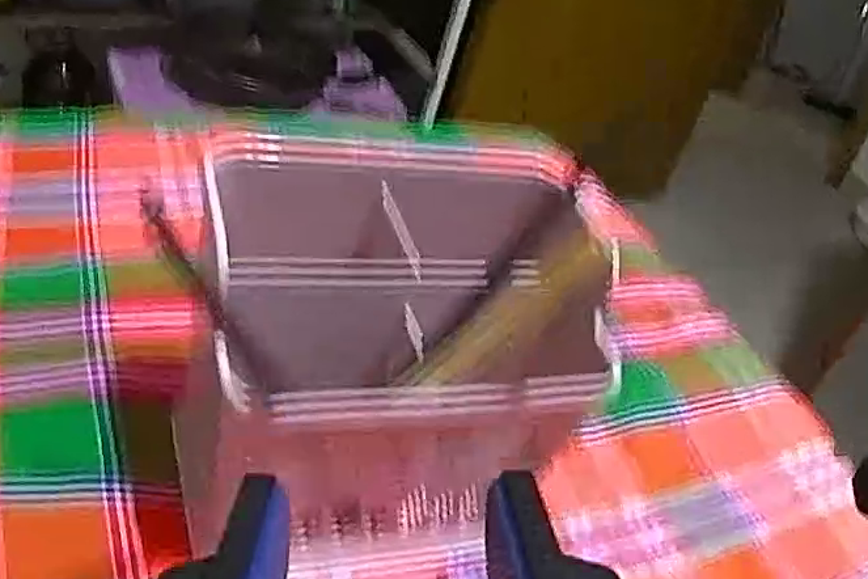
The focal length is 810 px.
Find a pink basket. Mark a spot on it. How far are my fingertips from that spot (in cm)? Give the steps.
Where the fingertips would meet: at (379, 499), depth ≈ 13.1 cm
Pink basket: at (310, 283), depth ≈ 26.5 cm
Ahead = object depth - fingertip depth = 26.5 - 13.1 = 13.4 cm
Right of the fingertips ≈ -2.3 cm
Down from the fingertips ≈ -3.7 cm
Distance = √(ahead² + right² + down²) = √(13.4² + (-2.3)² + (-3.7)²) = 14.1 cm
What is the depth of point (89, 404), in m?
0.337
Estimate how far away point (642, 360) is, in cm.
46.0
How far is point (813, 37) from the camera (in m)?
3.298
